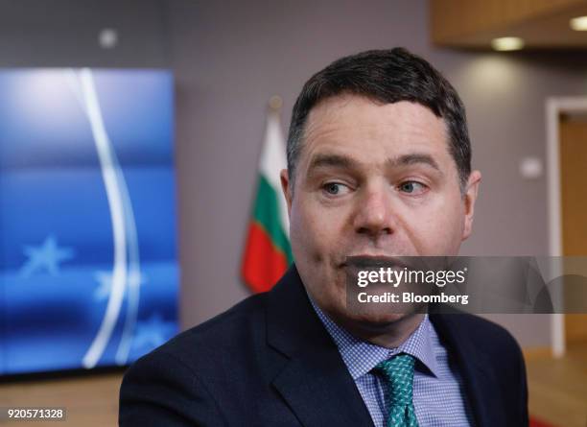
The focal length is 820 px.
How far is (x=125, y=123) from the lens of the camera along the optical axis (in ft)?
17.4

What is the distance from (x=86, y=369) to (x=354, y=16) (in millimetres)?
3184

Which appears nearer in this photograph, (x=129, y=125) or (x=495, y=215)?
(x=129, y=125)

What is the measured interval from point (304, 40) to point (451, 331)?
5.10 m

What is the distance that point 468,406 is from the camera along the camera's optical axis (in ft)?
3.45

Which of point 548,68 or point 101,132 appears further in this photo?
point 548,68

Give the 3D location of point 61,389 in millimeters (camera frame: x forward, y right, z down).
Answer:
(5195, -1475, 1117)

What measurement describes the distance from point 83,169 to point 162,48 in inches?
38.1

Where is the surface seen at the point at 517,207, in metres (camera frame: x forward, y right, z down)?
(6.53, 1.79, -0.05)

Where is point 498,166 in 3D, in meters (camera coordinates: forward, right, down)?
(6.48, 1.63, -0.37)

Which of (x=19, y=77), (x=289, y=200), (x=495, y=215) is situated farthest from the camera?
(x=495, y=215)

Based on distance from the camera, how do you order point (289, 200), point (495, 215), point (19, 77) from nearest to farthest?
1. point (289, 200)
2. point (19, 77)
3. point (495, 215)

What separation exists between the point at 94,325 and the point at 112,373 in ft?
1.28

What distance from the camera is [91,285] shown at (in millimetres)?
5277

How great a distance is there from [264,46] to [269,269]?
5.32 ft

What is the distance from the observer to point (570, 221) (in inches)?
270

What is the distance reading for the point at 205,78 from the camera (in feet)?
19.2

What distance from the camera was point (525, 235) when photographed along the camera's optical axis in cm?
657

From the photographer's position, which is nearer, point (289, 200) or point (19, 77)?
point (289, 200)

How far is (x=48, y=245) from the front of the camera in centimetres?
518

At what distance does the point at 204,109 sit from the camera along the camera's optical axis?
19.2 feet

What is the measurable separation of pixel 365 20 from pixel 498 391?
208 inches

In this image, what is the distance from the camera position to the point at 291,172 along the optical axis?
0.96m
